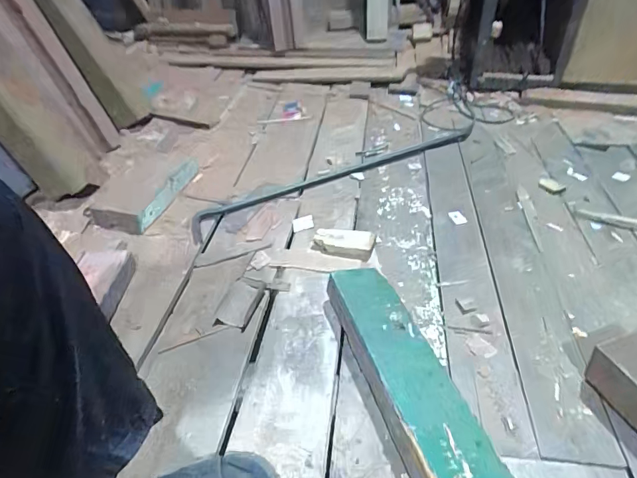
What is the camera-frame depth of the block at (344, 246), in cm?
91.5
